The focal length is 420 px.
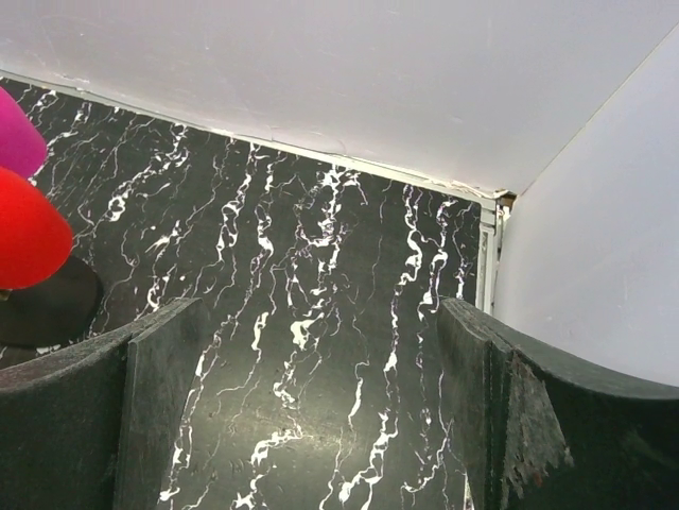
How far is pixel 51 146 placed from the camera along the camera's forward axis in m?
0.622

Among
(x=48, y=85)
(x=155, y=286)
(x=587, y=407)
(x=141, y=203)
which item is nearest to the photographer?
(x=587, y=407)

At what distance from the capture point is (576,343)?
42.2 centimetres

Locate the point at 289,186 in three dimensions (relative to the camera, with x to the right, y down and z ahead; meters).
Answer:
(-0.080, -0.113, 0.653)

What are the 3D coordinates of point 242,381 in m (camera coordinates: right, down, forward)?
(-0.120, 0.150, 0.509)

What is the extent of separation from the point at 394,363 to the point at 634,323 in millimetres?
277

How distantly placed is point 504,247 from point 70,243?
0.599 m

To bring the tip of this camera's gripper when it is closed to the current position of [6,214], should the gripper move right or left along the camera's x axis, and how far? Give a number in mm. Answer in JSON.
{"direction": "left", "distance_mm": 237}

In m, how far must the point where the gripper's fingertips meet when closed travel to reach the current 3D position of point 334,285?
0.438

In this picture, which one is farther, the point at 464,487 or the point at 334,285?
the point at 334,285

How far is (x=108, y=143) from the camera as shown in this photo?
2.097 ft

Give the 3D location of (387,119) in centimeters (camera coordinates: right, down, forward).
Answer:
(7.3, -21.4, 64.0)

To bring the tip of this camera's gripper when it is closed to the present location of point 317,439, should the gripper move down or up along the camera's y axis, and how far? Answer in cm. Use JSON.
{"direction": "down", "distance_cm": 19.6}

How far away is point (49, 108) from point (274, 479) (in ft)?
2.124

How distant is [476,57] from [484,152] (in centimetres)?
16.3

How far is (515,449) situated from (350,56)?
56.9 centimetres

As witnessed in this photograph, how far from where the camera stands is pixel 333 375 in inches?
20.84

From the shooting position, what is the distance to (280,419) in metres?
0.496

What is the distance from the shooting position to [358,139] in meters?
0.684

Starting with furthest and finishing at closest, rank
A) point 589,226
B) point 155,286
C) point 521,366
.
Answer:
1. point 155,286
2. point 589,226
3. point 521,366

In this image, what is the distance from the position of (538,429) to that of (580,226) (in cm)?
48.5

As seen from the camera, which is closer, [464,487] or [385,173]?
[464,487]

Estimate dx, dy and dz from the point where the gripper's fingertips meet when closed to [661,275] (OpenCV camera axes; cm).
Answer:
(27.8, -0.3, 19.8)

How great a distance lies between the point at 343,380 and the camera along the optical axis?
1.731 ft

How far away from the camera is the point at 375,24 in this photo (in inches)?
20.52

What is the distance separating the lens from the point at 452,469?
1.637ft

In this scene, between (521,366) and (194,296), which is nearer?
(521,366)
